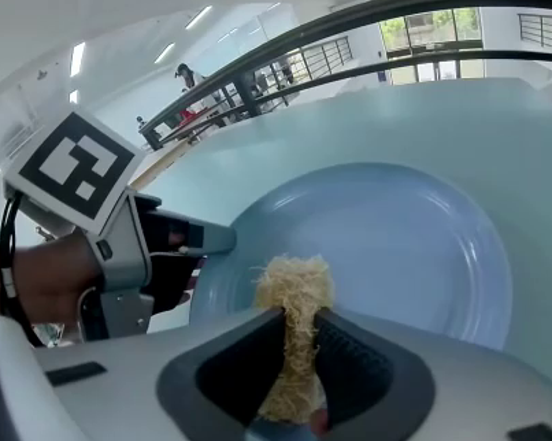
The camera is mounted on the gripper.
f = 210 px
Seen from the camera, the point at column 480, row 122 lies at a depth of 0.21 m.
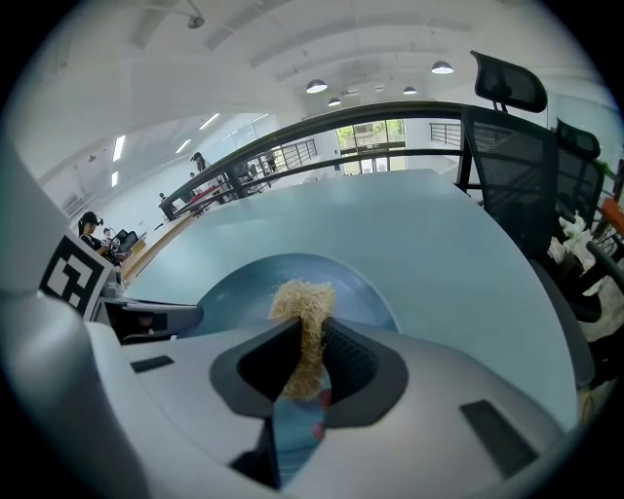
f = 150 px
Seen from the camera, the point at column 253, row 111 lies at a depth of 3.15 m.
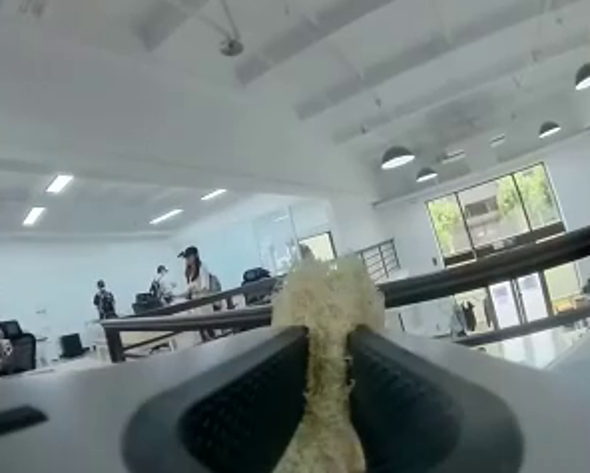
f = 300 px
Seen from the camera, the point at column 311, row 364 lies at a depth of 0.11 m.
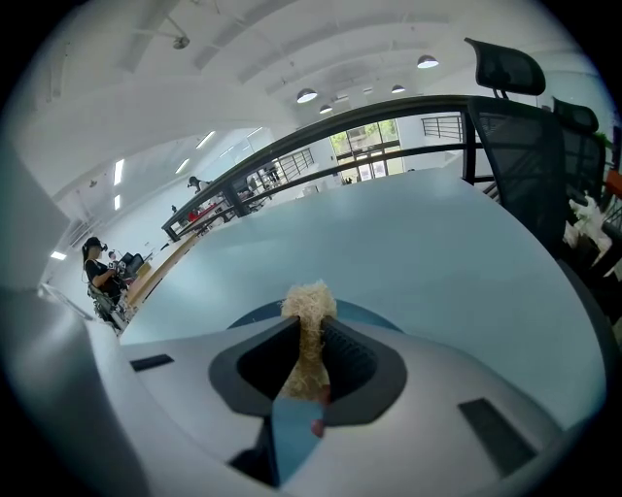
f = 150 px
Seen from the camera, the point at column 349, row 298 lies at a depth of 0.17 m.
